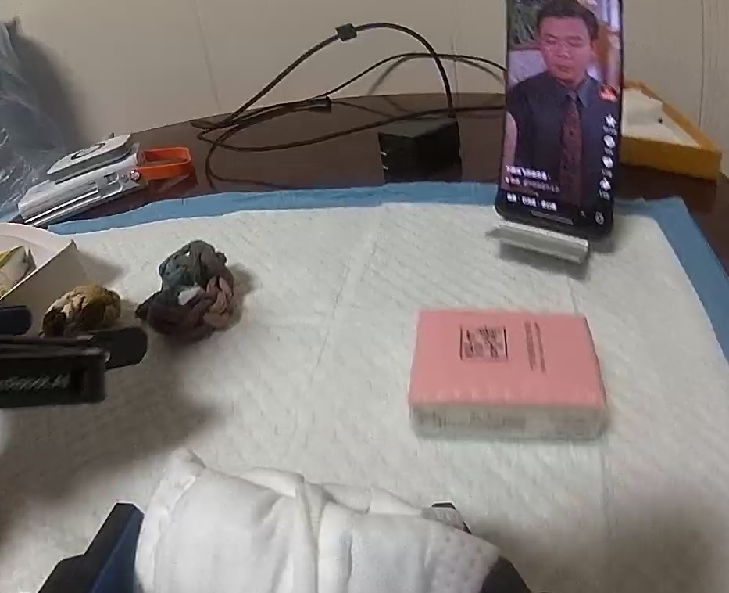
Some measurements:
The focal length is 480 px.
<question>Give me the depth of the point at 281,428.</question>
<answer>Approximately 0.189 meters.</answer>
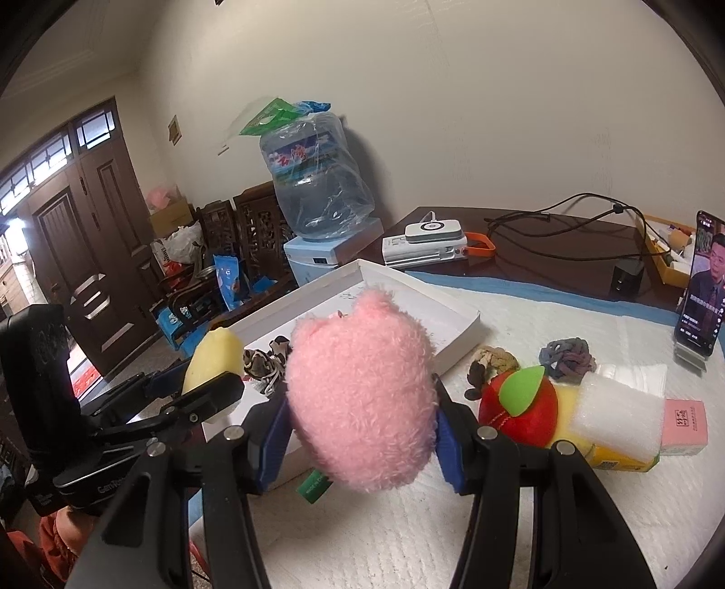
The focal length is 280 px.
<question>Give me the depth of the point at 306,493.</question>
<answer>Approximately 0.092 meters.</answer>
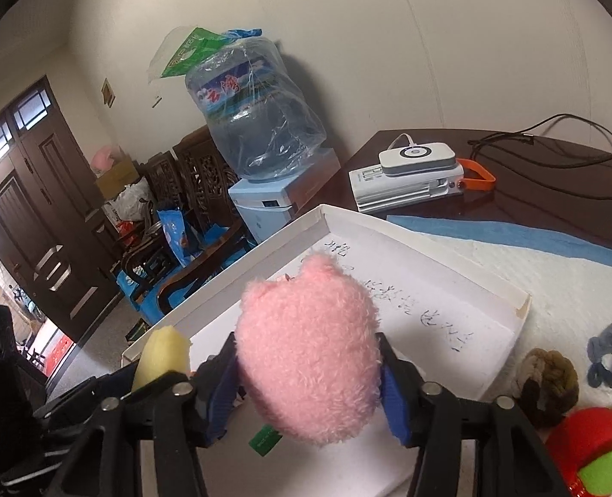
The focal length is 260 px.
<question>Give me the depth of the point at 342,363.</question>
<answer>Approximately 0.081 meters.</answer>
